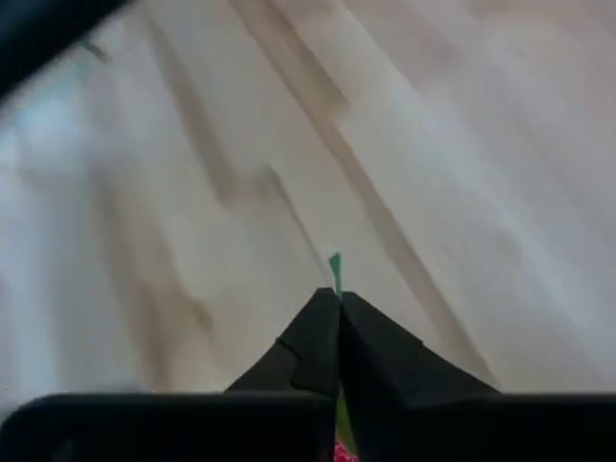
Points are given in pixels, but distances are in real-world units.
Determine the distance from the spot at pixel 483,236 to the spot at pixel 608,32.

10.1 centimetres

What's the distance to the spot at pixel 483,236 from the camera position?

18.4 centimetres

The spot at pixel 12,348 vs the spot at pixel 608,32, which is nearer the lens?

The spot at pixel 608,32

